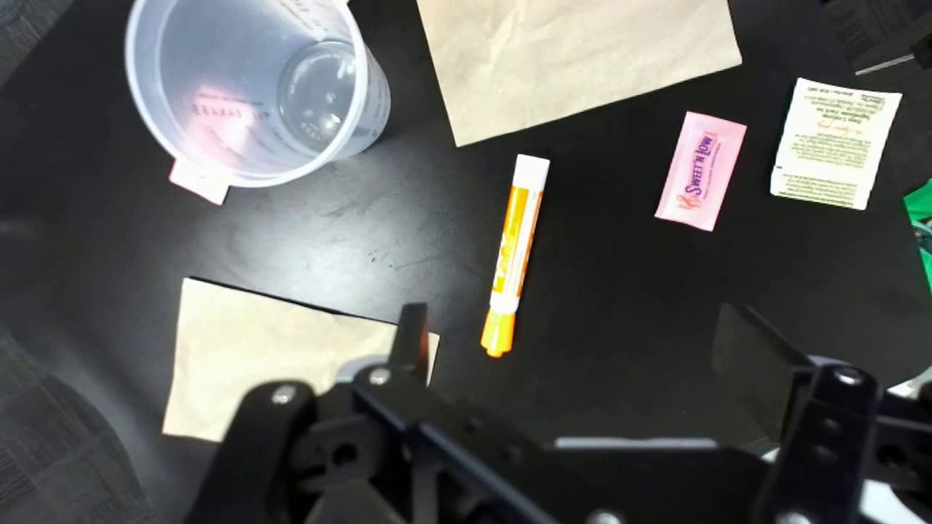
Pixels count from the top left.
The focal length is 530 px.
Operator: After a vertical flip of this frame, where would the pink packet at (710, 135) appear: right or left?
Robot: right
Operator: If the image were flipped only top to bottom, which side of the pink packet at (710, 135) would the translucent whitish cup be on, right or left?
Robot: left
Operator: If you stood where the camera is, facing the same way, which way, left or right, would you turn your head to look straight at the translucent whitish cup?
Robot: left
